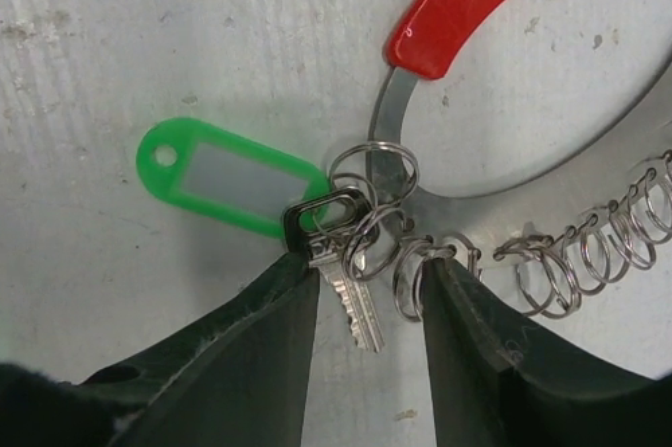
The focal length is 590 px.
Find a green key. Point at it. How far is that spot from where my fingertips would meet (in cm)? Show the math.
Where the fingertips would meet: at (366, 266), depth ≈ 14.9 cm
Green key: at (210, 172), depth ≈ 14.3 cm
Forward = object depth − fingertip depth = 14.3 − 14.9 = -0.6 cm
Right of the fingertips ≈ -3.8 cm
Down from the fingertips ≈ -2.4 cm
Distance = √(forward² + right² + down²) = √((-0.6)² + (-3.8)² + (-2.4)²) = 4.5 cm
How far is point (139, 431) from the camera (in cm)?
4.6
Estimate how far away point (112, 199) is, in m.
0.141
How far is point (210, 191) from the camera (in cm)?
14.5
